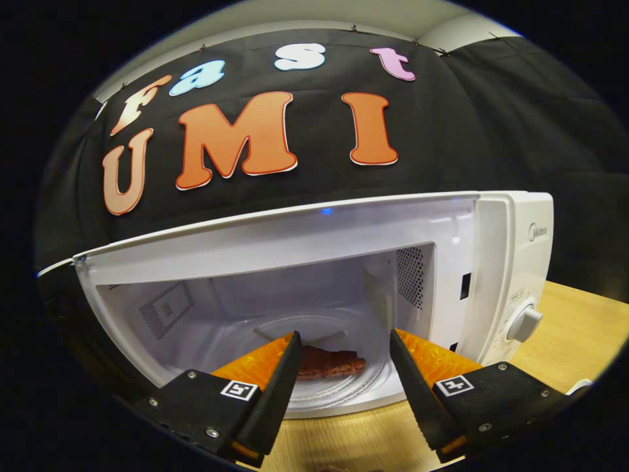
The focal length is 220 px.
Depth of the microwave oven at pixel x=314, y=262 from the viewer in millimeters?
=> The camera is 111 mm from the microwave oven at pixel x=314, y=262.
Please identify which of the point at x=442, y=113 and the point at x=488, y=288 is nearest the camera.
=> the point at x=488, y=288
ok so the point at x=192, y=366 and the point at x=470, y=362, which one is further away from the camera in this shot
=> The point at x=192, y=366.
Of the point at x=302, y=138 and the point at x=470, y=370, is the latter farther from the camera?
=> No.
